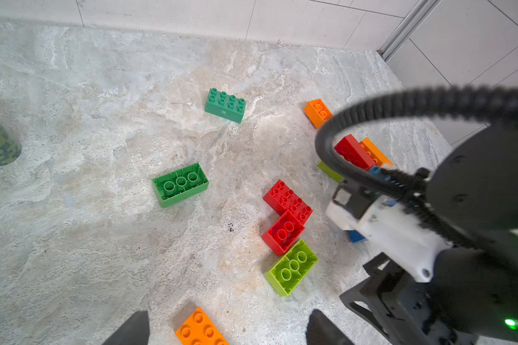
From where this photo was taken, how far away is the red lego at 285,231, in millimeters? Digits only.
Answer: 268
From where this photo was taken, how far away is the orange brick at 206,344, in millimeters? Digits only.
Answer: 200
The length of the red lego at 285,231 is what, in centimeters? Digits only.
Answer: 5
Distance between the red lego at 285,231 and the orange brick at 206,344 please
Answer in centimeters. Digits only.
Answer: 15
